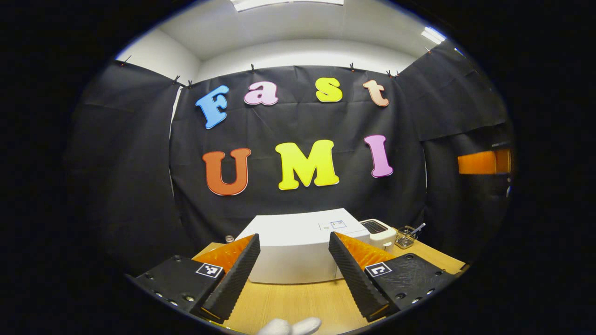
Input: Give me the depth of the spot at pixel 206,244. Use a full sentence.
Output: The camera is separated from the spot at pixel 206,244 by 73.6 cm.
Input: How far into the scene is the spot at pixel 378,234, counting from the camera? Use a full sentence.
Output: The camera sees the spot at pixel 378,234 at a depth of 45.1 cm.
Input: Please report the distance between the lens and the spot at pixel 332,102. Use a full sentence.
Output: The distance between the lens and the spot at pixel 332,102 is 88.5 cm.
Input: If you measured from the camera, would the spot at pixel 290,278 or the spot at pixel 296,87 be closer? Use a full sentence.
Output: Measured from the camera, the closer of the spot at pixel 290,278 and the spot at pixel 296,87 is the spot at pixel 290,278.
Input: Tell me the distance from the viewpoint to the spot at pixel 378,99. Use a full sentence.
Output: From the viewpoint of this photo, the spot at pixel 378,99 is 87.2 cm away.
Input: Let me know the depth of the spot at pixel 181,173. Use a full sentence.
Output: Seen from the camera, the spot at pixel 181,173 lies at a depth of 72.4 cm.
